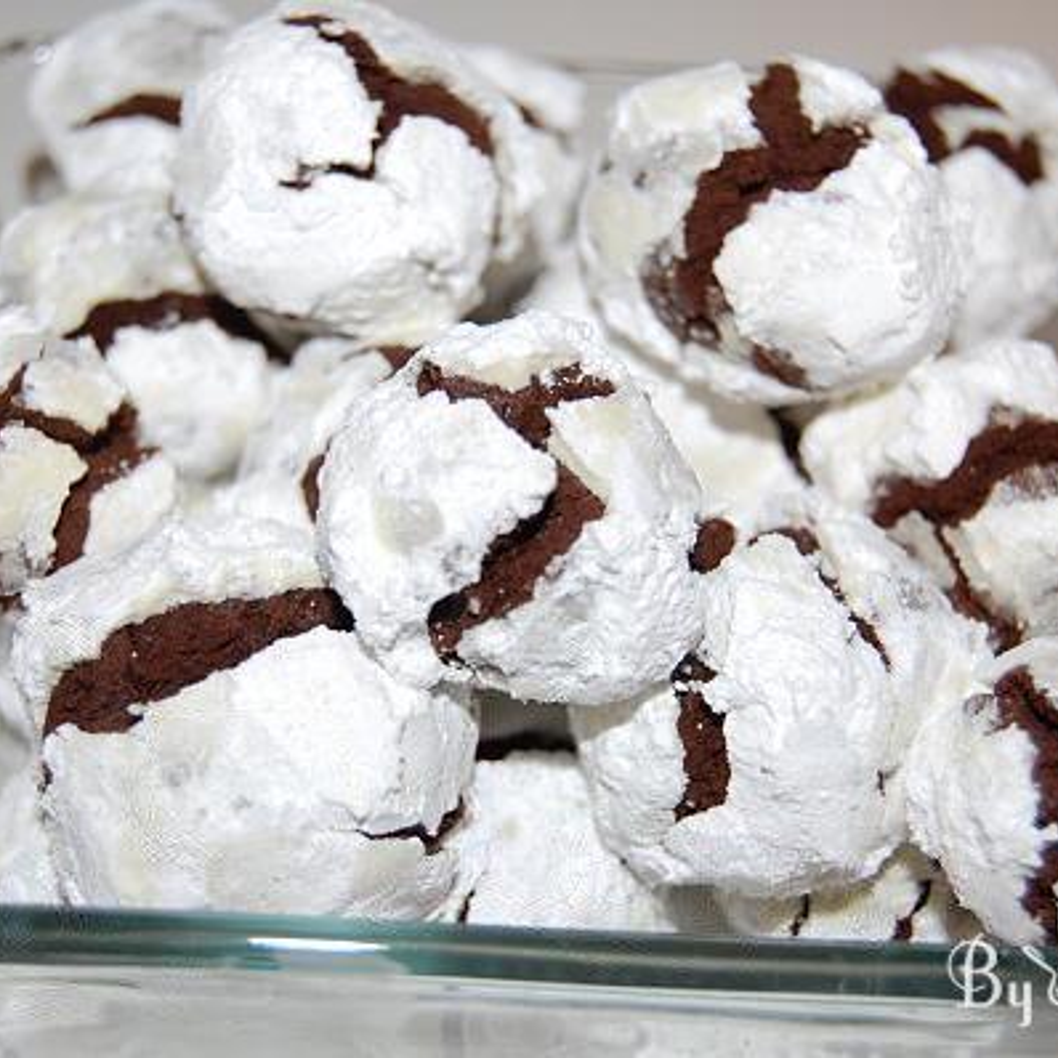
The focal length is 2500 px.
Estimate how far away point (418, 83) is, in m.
0.245
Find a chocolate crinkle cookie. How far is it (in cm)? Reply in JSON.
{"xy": [232, 737], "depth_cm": 21.0}
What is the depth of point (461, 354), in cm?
21.2
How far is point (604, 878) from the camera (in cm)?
22.9
